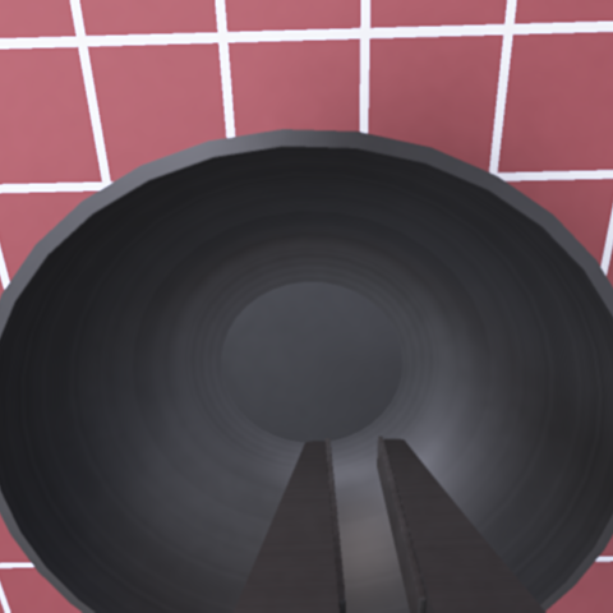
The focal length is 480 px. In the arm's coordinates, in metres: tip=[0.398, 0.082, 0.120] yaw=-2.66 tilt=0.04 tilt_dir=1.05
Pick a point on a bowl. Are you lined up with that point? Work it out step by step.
Bowl: at (289, 341)
Going straight down, the gripper lands at: (339, 320)
Gap right in the image: about -0.018 m
Gap up in the image: about -0.008 m
Image right, in the arm's axes = (cos(yaw), sin(yaw)) = (cos(-2.66), sin(-2.66)) = (-0.886, -0.463)
Image up, in the arm's axes = (-sin(yaw), cos(yaw)) = (0.463, -0.886)
Move = gap right * image right + gap up * image up = -0.018 * (-0.886, -0.463) + (-0.008) * (0.463, -0.886) = (0.012, 0.015) m
Target = tip + move = (0.398, 0.082) + (0.012, 0.015) = (0.410, 0.097) m
Distance to move = sqrt(0.012^2 + 0.015^2) = 0.019 m
Lined up (within 0.02 m)? 0.019 < 0.02, so yes
